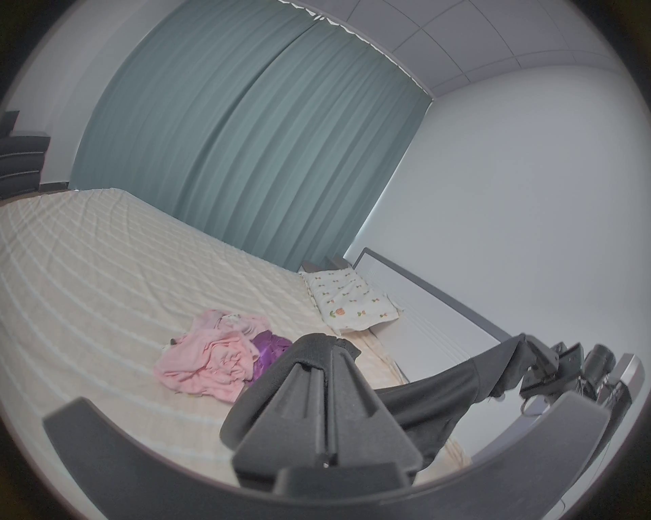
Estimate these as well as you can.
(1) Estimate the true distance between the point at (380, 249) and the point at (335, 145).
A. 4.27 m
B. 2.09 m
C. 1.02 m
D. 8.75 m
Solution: C. 1.02 m
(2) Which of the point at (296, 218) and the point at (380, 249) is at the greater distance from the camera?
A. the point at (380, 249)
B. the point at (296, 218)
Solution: B. the point at (296, 218)
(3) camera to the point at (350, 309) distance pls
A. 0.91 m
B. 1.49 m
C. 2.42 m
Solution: A. 0.91 m
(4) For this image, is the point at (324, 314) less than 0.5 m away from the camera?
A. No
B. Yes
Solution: A. No
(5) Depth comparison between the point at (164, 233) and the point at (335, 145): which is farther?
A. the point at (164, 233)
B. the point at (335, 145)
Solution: B. the point at (335, 145)
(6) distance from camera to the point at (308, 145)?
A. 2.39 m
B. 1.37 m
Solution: B. 1.37 m
